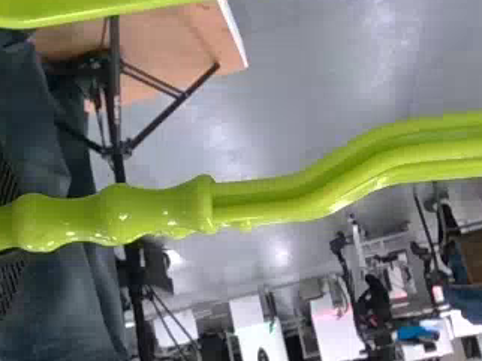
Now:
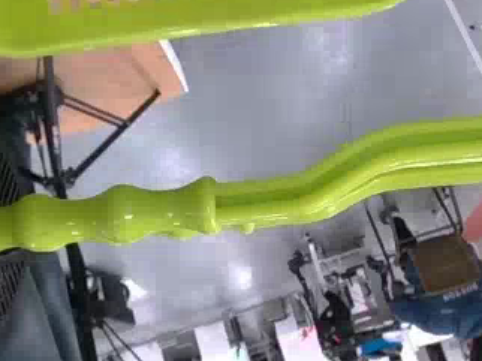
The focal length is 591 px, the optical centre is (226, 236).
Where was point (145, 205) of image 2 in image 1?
moved
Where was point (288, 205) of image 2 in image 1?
moved
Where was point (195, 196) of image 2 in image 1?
moved
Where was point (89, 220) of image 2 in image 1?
moved
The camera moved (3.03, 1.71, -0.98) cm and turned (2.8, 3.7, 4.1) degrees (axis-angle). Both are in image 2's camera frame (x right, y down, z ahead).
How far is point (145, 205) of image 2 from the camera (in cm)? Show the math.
Match in image 1: it moved, so can't triangulate
Depth by eye ≈ 16.0 cm
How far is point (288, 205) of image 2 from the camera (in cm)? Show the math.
Match in image 1: it moved, so can't triangulate
Depth by eye ≈ 16.1 cm
